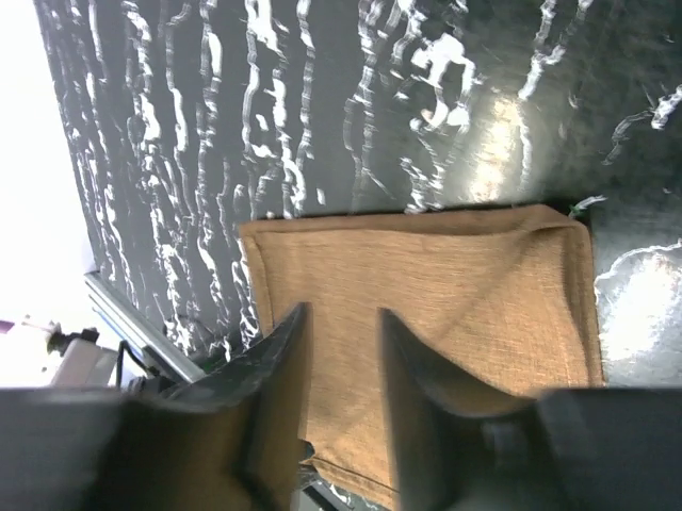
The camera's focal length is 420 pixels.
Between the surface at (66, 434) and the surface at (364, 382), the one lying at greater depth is the surface at (364, 382).
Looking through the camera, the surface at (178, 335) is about 52 cm away.
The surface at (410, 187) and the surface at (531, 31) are 9 cm apart.
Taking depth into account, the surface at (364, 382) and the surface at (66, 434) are 28 cm apart.
